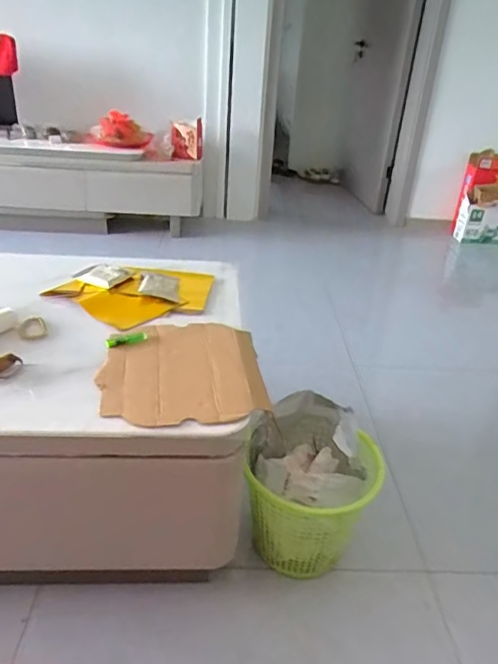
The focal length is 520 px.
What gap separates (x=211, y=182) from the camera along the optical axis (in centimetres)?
263.7

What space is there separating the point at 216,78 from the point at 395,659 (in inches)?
89.66

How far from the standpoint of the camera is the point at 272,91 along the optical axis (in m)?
2.469

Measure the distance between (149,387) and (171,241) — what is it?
1912 mm

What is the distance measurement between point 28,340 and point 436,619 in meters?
0.968

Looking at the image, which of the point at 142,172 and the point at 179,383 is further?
the point at 142,172

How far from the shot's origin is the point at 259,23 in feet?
7.394

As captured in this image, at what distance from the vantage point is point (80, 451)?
828 mm

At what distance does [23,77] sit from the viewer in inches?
80.57

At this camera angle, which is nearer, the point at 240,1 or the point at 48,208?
the point at 240,1

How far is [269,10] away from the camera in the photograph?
221.2 cm

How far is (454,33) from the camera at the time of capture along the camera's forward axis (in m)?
2.455

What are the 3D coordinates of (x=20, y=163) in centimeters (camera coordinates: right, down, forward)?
(-99.8, -73.4, 228.9)

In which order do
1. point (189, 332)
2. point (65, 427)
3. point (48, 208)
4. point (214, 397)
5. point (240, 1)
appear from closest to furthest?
point (65, 427) → point (214, 397) → point (189, 332) → point (240, 1) → point (48, 208)

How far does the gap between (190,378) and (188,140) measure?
1677mm

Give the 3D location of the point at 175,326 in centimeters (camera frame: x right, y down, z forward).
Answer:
(-15.4, -1.3, 110.0)

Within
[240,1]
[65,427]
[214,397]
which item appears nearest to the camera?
[65,427]

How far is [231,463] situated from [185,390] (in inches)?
5.65

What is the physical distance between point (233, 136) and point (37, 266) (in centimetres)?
153.9

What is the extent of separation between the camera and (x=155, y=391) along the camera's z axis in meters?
0.873

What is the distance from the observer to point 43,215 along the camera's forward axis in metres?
2.490

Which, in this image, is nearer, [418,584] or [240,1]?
[418,584]

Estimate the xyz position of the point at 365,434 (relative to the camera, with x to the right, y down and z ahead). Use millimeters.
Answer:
(242, 214, 1094)
